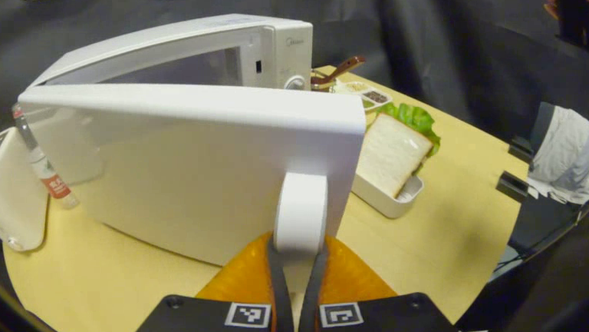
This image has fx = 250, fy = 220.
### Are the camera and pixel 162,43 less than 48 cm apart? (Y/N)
Y

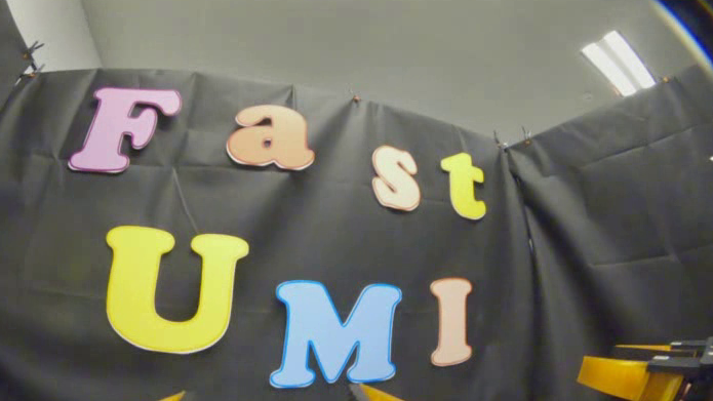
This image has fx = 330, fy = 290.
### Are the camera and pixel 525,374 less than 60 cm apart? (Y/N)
N

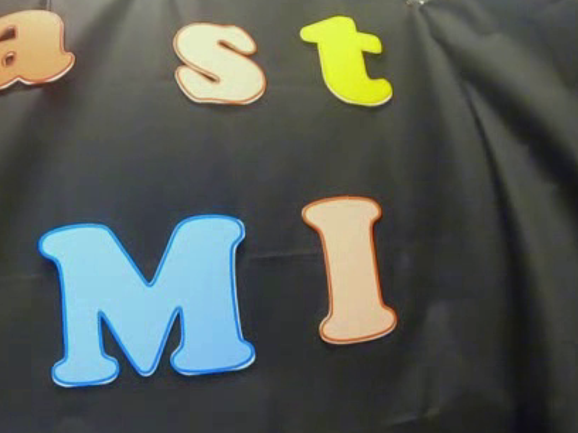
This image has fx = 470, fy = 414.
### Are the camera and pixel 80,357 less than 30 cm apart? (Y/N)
N

